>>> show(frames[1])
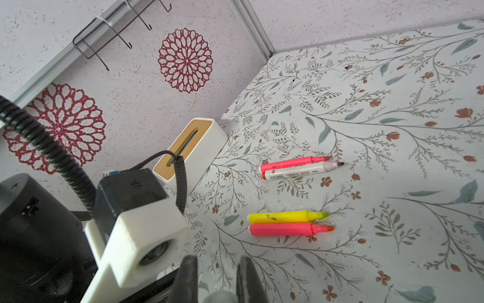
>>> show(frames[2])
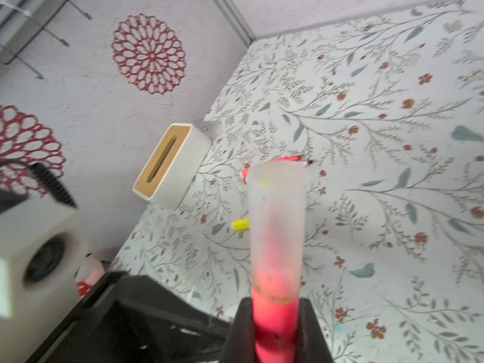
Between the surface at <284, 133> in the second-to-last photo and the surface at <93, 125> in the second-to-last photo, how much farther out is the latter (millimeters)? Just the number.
91

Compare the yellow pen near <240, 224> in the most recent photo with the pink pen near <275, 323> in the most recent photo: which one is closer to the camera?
pink pen

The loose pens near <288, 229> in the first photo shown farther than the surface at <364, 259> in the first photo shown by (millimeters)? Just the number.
59

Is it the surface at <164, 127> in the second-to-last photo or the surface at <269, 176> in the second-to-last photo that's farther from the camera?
surface at <164, 127> in the second-to-last photo

